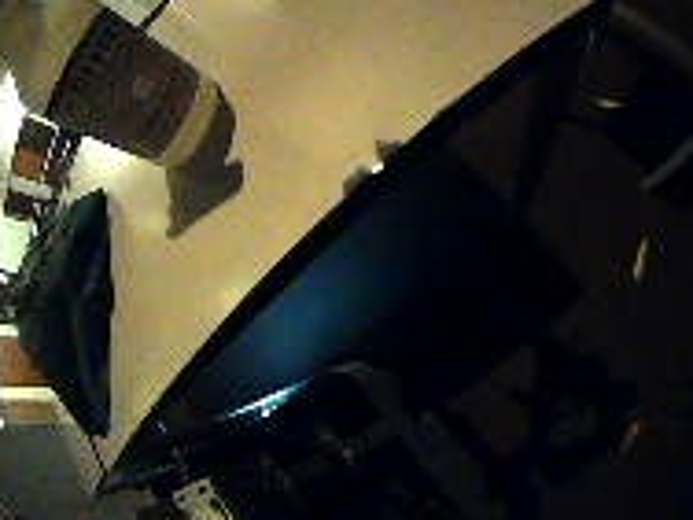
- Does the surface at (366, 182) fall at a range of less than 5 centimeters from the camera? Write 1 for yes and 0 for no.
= 0
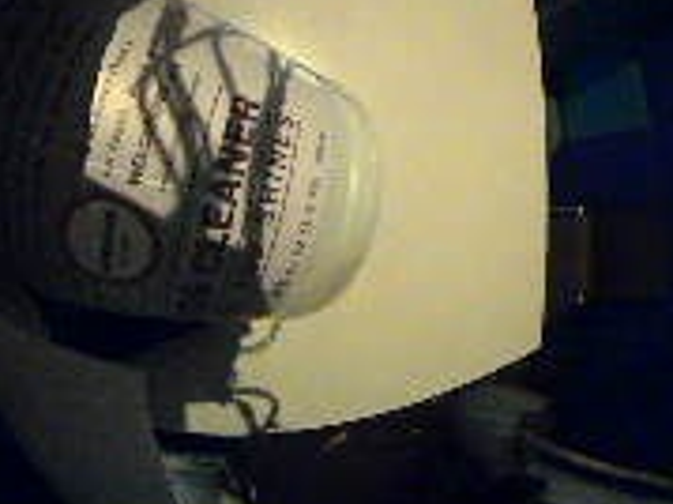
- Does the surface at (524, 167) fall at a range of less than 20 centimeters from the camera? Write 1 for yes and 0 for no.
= 0
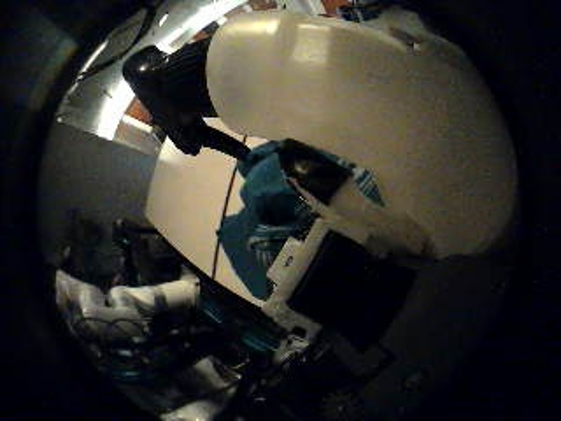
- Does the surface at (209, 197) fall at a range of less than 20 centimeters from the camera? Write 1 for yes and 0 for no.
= 0
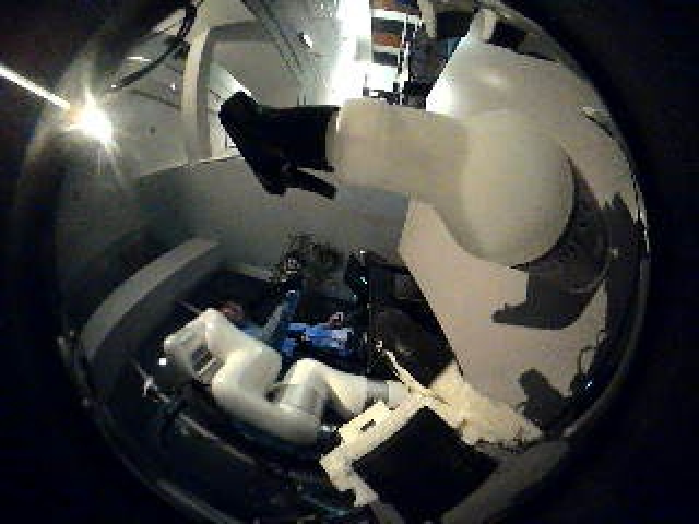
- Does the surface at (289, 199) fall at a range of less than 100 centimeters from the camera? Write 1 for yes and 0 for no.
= 0
